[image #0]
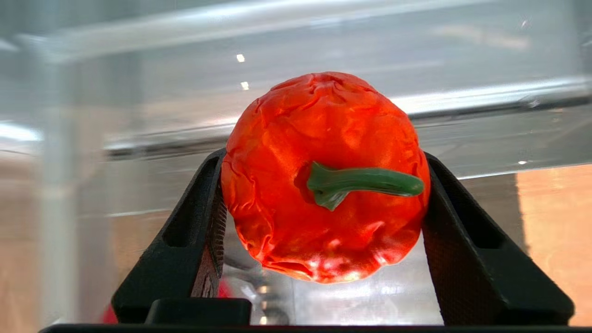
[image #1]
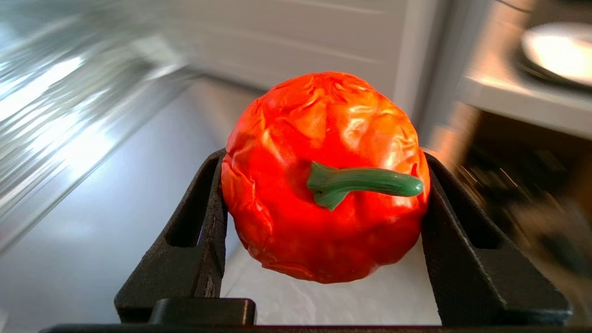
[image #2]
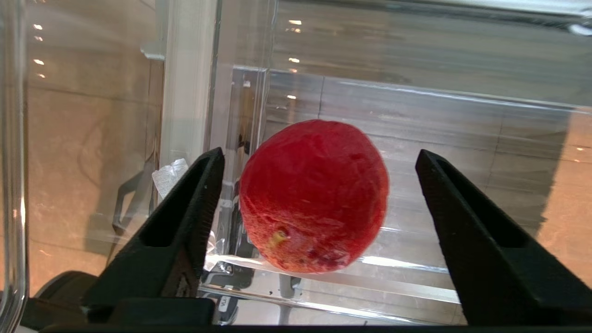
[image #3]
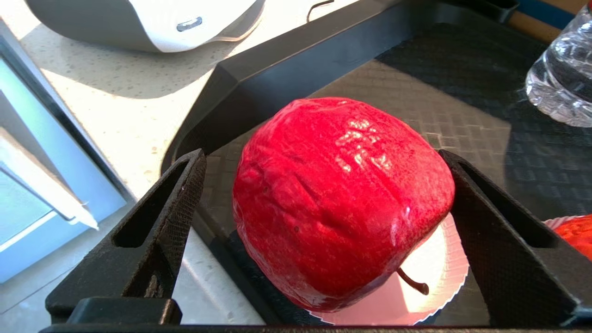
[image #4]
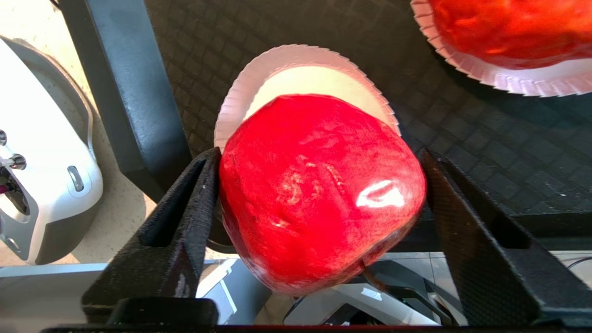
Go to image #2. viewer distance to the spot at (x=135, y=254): 0.074 metres
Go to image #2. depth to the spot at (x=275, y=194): 0.124 metres
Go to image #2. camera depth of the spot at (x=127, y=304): 0.060 metres
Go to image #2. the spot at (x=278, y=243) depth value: 0.131 metres
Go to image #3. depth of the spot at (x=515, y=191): 0.174 metres
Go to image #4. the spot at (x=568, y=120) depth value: 0.114 metres
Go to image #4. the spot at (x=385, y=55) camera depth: 0.134 metres
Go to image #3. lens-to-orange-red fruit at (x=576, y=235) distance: 0.115 metres
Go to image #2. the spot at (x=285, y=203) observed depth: 0.123 metres
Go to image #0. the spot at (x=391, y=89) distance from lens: 0.245 metres
